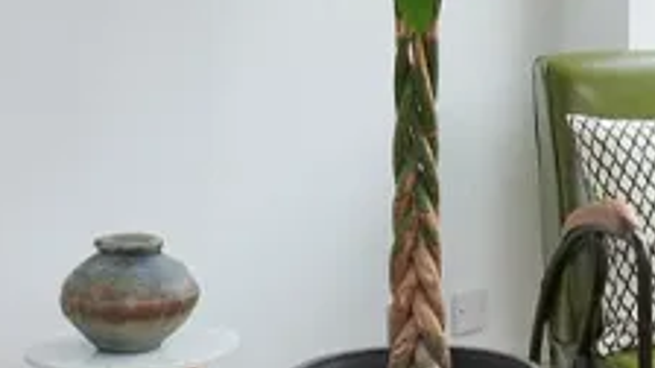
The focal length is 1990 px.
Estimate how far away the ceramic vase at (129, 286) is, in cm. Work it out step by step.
Edge pixels: (72, 325), (163, 241)
Actual size ≈ 18.8 cm
Size in pixels = √((163 − 72)² + (325 − 241)²) = 124 px
Distance = focal length × actual size / size in pixels = 1990 × 18.8 / 124 = 301.7 cm
